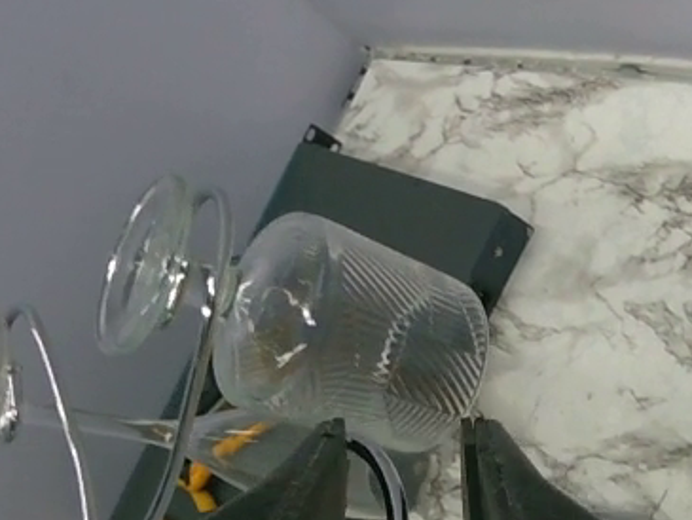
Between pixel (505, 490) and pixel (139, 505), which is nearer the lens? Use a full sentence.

Depth-wise, of pixel (139, 505) and pixel (505, 490), the nearer is pixel (505, 490).

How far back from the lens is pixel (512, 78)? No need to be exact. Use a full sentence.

The camera sees pixel (512, 78) at a depth of 64 cm.

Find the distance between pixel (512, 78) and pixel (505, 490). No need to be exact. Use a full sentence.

Pixel (505, 490) lies at a distance from pixel (512, 78) of about 59 cm.

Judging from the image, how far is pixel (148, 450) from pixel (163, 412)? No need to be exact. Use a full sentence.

The distance from pixel (148, 450) to pixel (163, 412) is 4 cm.

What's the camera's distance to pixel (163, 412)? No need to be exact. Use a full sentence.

The image puts pixel (163, 412) at a depth of 77 cm.

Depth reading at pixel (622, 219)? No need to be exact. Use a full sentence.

The depth of pixel (622, 219) is 51 cm.

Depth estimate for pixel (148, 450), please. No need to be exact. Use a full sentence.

In camera coordinates, pixel (148, 450) has a depth of 75 cm.

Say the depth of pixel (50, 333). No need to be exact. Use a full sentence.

Looking through the camera, pixel (50, 333) is about 74 cm away.

